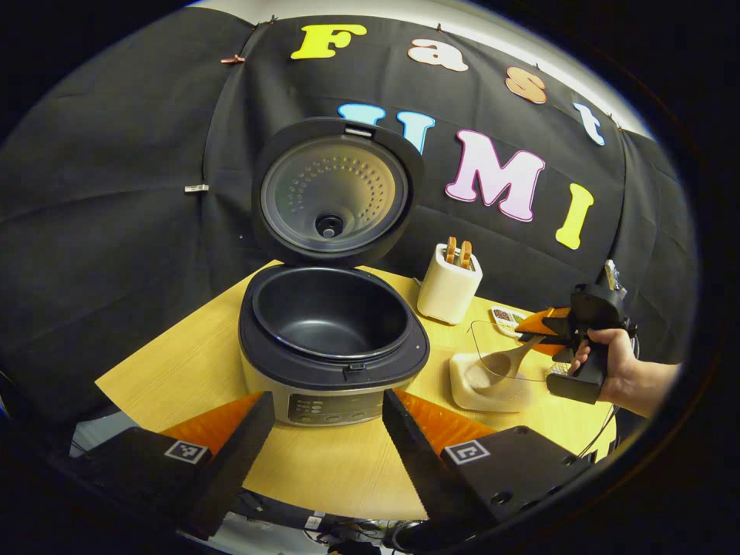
Determine whether the point at x=123, y=304 or the point at x=385, y=134 is closer to the camera.

The point at x=385, y=134 sits closer.

Now find how far the point at x=422, y=197 is from the point at x=257, y=139. A rough figure will do.

Approximately 25 inches.

What's the z-distance of the point at x=257, y=139 from the camera? A rough figure will do.

The camera is 28 inches from the point at x=257, y=139.

camera to the point at x=491, y=200 distance pls
A rough figure will do.

The depth is 30 inches.

Give me the range from the camera to the point at x=422, y=197. A rough figure will do.

Estimated at 31 inches.

